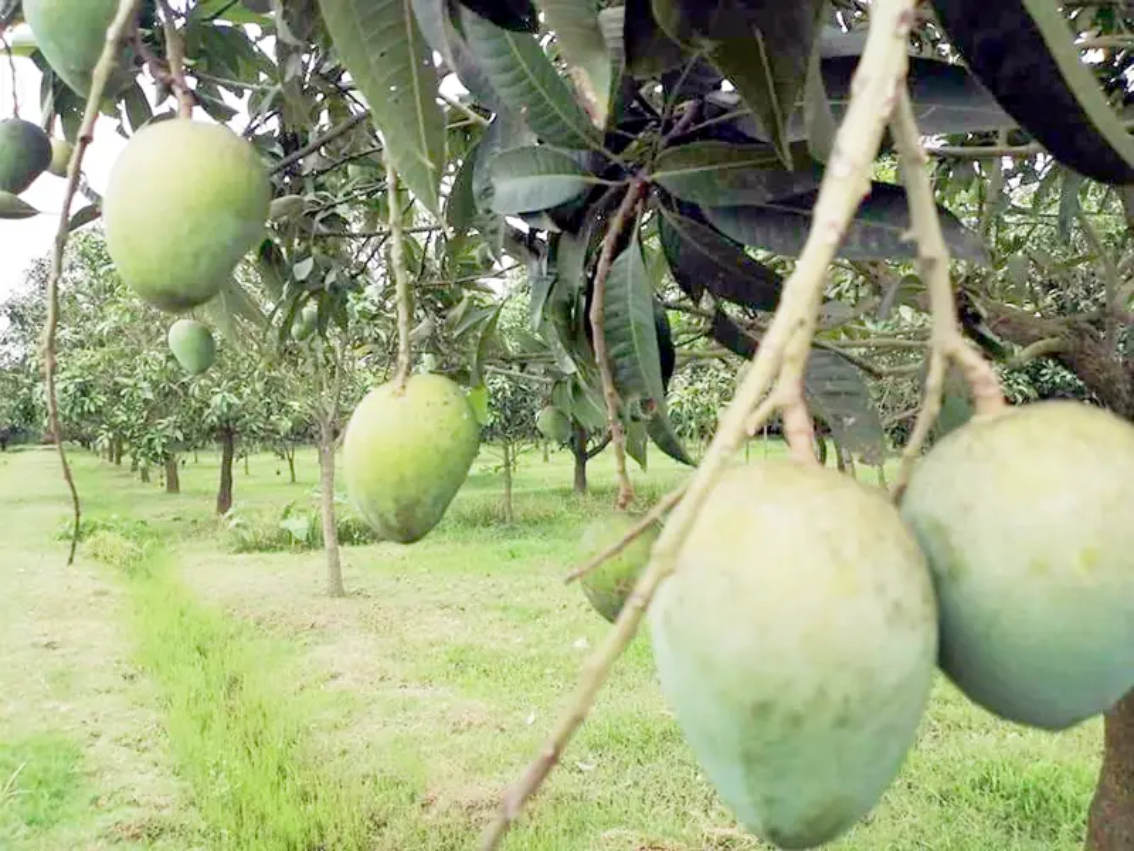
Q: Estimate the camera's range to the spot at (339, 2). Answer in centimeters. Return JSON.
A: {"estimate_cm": 88.2}
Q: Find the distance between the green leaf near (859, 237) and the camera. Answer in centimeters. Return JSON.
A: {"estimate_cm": 97.7}
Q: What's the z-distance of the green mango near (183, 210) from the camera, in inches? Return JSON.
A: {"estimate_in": 37.2}
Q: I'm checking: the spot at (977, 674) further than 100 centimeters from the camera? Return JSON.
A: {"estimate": false}
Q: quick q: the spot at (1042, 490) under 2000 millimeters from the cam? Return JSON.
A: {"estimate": true}
